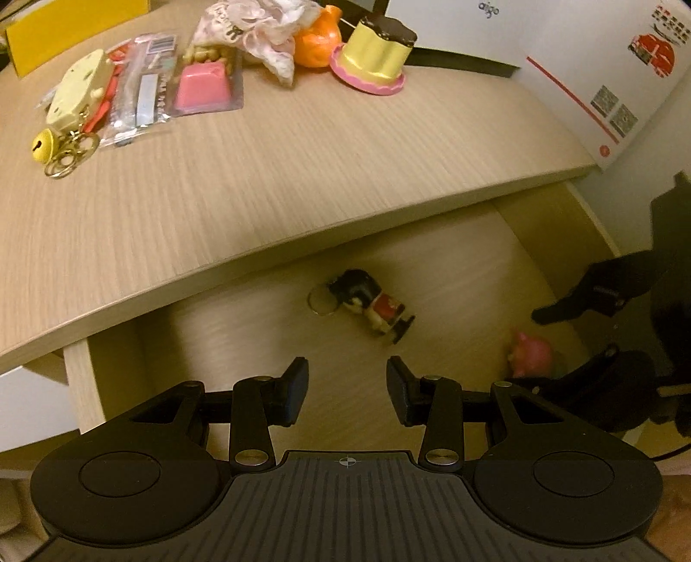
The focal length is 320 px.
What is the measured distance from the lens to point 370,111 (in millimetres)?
246

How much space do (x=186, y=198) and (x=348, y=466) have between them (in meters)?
0.158

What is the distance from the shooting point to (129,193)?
148 millimetres

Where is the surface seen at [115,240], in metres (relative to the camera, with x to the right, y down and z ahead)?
(-0.120, -0.024, 0.134)

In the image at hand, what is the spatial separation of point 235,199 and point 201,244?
0.035 meters

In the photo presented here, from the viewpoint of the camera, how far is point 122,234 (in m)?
0.137

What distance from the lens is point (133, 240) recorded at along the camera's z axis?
0.138 m

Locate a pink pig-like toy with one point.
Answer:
(532, 354)

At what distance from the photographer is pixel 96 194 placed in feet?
0.462

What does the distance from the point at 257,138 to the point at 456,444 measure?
205 mm

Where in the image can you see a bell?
(45, 146)

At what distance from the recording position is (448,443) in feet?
0.212

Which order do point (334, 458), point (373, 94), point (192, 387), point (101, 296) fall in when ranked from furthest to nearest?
1. point (373, 94)
2. point (101, 296)
3. point (192, 387)
4. point (334, 458)

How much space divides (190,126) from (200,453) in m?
0.207

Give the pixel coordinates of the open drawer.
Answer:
(454, 268)

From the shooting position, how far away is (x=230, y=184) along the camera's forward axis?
170 mm

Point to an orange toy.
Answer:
(319, 41)

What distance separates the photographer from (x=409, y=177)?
0.703ft

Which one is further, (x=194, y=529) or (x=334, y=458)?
(x=334, y=458)

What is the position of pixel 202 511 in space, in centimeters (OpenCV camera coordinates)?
(-2.5, 4.0, 4.2)

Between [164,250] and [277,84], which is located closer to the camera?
[164,250]

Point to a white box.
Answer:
(582, 65)

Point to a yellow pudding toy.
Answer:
(375, 56)
